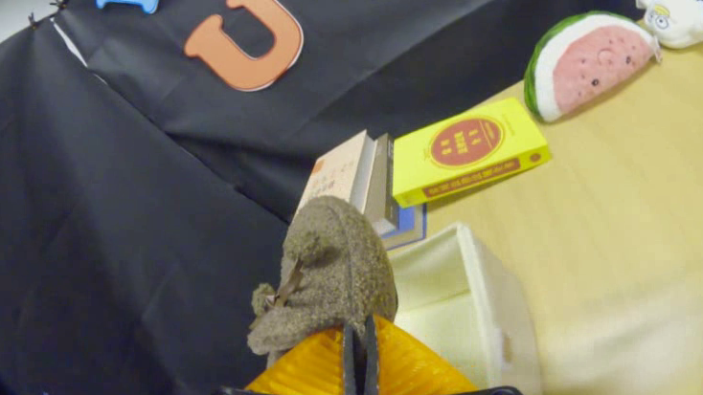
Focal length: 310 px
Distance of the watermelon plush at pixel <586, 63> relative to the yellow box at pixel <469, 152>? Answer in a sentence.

My estimate is 29.0 cm.

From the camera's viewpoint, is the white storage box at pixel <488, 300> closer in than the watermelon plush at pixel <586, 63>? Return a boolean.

true

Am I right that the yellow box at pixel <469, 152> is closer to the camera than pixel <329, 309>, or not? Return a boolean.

false

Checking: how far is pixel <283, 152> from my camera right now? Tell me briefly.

Roughly 91.7 cm from the viewpoint.

